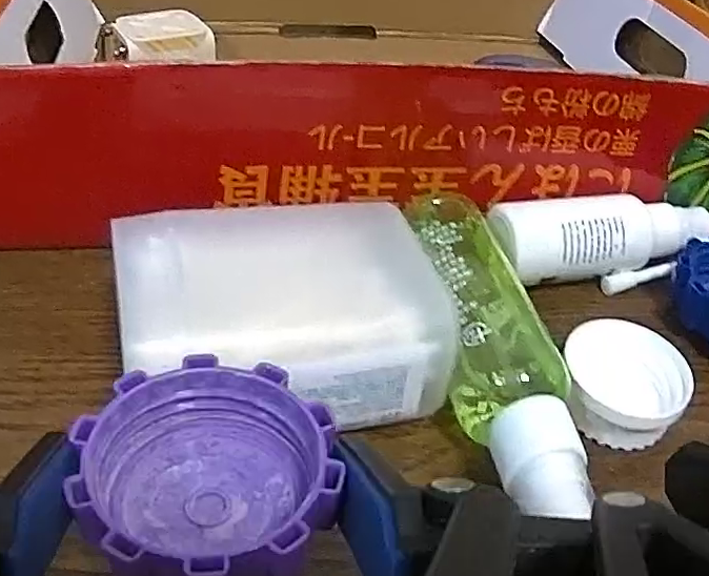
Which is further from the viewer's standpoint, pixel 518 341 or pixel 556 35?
pixel 556 35

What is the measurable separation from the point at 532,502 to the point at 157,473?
0.086 m

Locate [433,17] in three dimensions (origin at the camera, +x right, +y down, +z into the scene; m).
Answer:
(0.053, -0.166, 0.468)

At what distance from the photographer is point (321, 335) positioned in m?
0.188

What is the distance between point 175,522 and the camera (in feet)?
0.452

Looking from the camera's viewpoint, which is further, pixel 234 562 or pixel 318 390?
pixel 318 390

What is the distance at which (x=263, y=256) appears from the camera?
204mm

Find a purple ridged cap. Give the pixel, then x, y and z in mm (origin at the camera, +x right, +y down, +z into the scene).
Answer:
(204, 494), at (-28, 40, 144)

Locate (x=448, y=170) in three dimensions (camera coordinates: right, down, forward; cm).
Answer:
(3.3, -4.0, 26.9)

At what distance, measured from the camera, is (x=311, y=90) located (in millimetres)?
239

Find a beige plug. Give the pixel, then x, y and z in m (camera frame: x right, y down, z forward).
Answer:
(162, 39), at (-0.087, -0.117, 0.346)

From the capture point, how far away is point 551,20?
47.3 cm

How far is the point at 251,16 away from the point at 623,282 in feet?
0.927

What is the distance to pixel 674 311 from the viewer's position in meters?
0.272

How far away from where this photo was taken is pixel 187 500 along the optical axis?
14.2cm

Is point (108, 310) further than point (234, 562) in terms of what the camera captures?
Yes

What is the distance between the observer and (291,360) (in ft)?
0.606

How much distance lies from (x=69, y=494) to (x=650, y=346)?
0.571 ft

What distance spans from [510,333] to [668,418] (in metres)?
0.053
